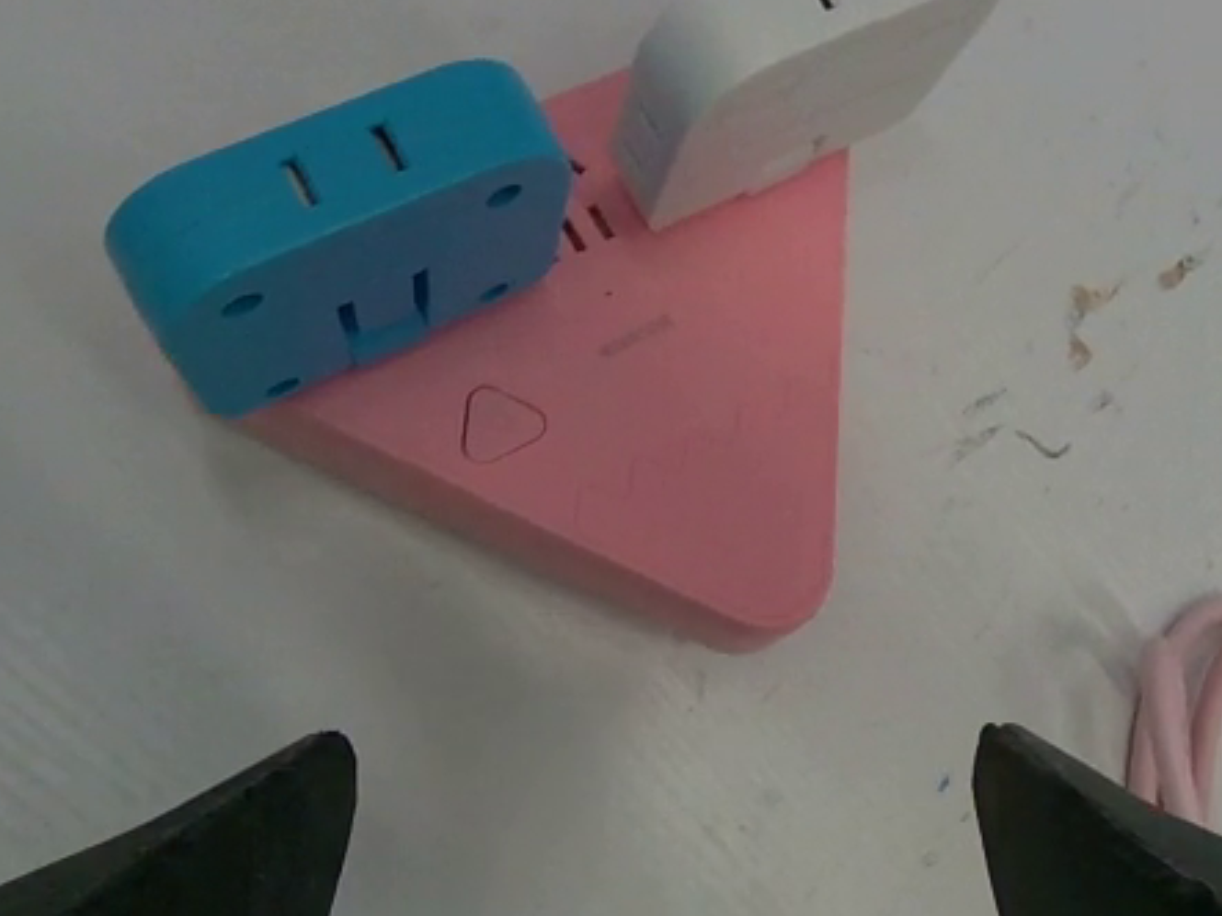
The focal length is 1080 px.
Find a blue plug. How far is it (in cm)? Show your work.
Location: (348, 224)
Edges: (145, 316), (562, 149)
Size in pixels = sqrt((562 - 145)^2 + (316 - 149)^2) = 449 px
Physical size: about 6.0 cm
Depth = focal length * physical size / size in pixels = 1080 * 6.0 / 449 = 14.4 cm
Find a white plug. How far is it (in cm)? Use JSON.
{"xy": [804, 45], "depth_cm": 16.1}
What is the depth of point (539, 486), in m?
0.196
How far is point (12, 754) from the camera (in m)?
0.205
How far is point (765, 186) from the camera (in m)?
0.212
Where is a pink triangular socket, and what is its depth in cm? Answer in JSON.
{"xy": [652, 431], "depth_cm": 20.2}
